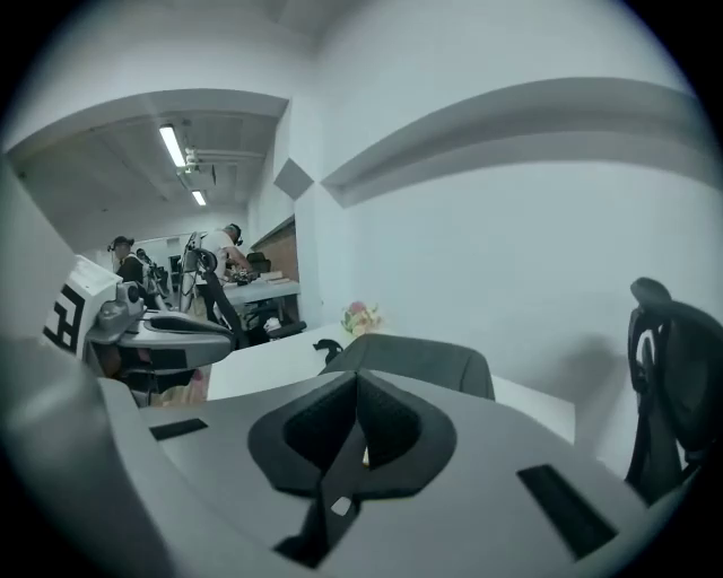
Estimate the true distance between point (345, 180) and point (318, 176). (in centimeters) ~16.3 cm
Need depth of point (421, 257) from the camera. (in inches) ~26.6 in
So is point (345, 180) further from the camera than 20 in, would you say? Yes
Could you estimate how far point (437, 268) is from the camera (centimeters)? ~62.8 cm
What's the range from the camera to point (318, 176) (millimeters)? ~889 mm
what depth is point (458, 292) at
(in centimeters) ~57.7 cm
